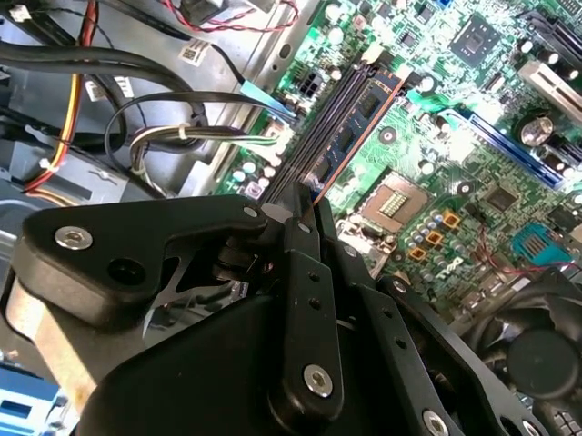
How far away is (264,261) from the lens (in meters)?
0.112

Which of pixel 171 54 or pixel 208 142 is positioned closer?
pixel 171 54

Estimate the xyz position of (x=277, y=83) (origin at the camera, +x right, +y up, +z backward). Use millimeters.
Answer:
(-8, 87, -231)

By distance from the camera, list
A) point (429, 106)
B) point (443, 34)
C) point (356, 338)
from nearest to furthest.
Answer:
point (356, 338) < point (443, 34) < point (429, 106)

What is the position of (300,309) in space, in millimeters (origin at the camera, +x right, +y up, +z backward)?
(2, -20, -77)

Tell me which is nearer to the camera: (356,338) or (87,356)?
(87,356)

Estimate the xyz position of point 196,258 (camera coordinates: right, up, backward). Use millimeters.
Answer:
(-26, -12, -101)

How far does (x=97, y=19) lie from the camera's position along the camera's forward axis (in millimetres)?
199

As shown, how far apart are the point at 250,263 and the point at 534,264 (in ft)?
0.820

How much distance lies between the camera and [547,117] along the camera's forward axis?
0.771 feet

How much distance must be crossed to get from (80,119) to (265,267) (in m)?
0.203

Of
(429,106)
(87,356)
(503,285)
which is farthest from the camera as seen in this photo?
(503,285)

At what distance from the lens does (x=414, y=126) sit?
240mm

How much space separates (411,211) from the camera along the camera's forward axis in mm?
272

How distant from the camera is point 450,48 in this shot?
0.215 meters

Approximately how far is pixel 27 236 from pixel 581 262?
32.6cm

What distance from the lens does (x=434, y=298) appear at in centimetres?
32.2

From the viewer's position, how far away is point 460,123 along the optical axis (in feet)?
0.778

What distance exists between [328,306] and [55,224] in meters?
0.059

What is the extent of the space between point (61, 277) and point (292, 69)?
0.631 ft

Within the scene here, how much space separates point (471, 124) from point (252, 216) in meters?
0.185

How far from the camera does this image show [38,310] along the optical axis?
0.065 meters

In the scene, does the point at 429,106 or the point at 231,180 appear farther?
the point at 231,180
